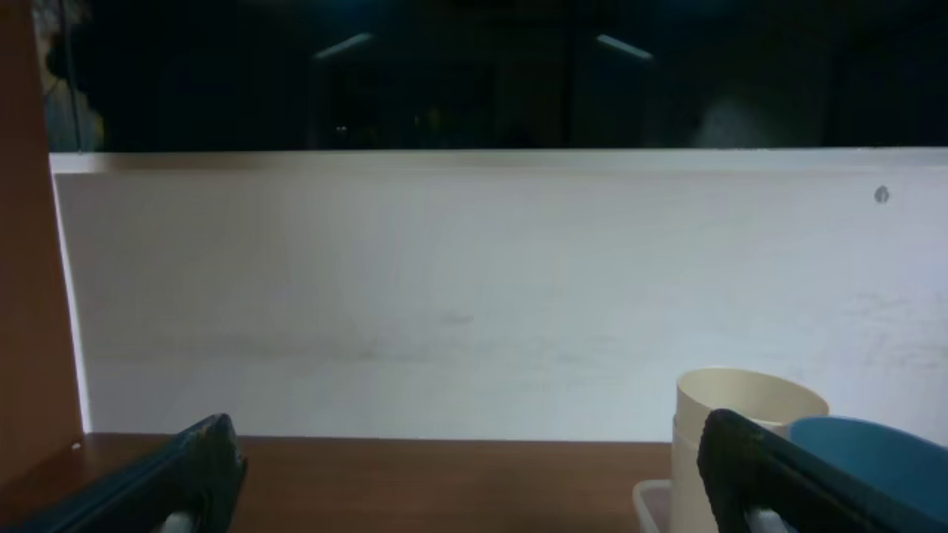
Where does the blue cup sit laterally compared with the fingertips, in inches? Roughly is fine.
Right 9 inches.
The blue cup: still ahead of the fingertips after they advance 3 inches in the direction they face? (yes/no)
Yes.
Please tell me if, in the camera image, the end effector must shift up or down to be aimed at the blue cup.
Down.
